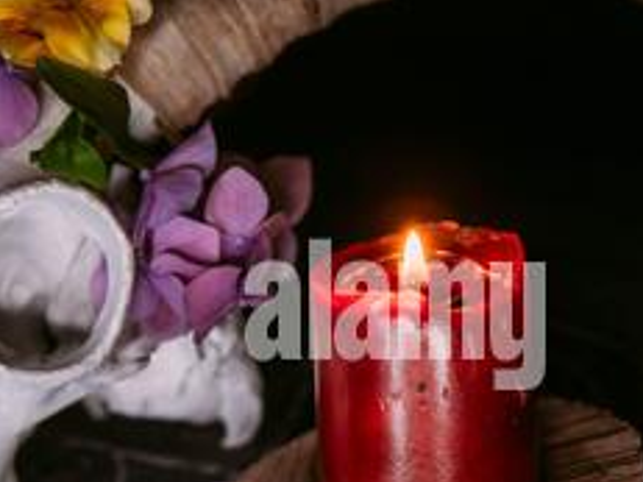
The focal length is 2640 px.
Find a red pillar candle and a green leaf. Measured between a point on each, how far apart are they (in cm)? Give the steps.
Red pillar candle: pixel (424, 397), depth ≈ 63.4 cm
Green leaf: pixel (98, 110), depth ≈ 65.7 cm
Difference across the image ≈ 10.7 cm
Depth difference = 65.7 - 63.4 = 2.3 cm
Total distance = √(difference across the image² + depth difference²) = √(10.7² + 2.3²) = 10.9 cm
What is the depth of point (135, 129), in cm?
68.3
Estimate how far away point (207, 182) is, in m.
0.68
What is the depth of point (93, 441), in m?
0.78
